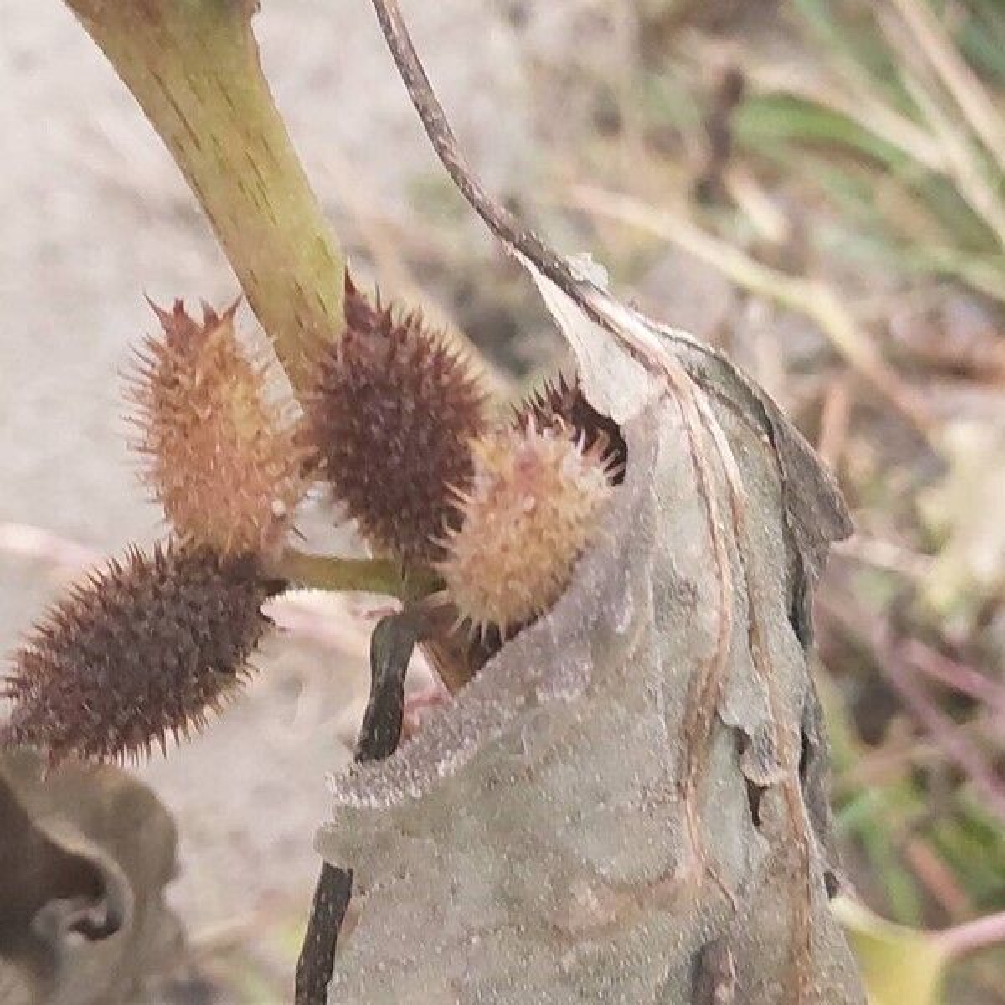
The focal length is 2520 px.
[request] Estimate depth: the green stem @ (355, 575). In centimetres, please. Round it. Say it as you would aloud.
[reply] nineteen centimetres
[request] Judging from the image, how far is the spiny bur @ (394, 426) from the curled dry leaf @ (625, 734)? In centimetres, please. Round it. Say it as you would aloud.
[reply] three centimetres
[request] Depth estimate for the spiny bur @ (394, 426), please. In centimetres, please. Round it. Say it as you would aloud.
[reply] nineteen centimetres
